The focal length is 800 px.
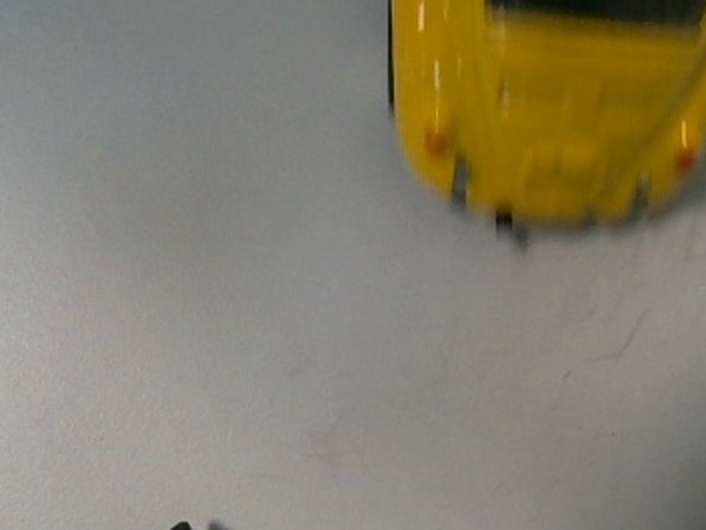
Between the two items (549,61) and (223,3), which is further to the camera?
(223,3)

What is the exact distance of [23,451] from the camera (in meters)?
0.10

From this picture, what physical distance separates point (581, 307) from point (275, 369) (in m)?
0.04

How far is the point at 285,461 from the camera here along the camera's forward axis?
0.337 feet

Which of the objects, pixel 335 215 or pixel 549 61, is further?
pixel 335 215

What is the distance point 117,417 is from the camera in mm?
103

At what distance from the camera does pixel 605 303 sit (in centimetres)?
11.0

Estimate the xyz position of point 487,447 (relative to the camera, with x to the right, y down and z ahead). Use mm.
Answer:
(18, 25, 105)

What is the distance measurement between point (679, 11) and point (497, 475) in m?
0.06

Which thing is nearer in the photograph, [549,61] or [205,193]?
[549,61]

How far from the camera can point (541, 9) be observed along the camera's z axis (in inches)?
3.37

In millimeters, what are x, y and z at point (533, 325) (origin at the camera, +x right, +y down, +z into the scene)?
(25, 8, 108)

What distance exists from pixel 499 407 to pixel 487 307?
0.045 ft

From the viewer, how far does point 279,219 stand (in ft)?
0.36

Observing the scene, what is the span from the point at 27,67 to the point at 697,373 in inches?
3.97

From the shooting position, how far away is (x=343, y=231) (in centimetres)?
10.9

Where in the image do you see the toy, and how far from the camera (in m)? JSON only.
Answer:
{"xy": [569, 43], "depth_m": 0.086}

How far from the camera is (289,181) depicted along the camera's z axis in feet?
0.36
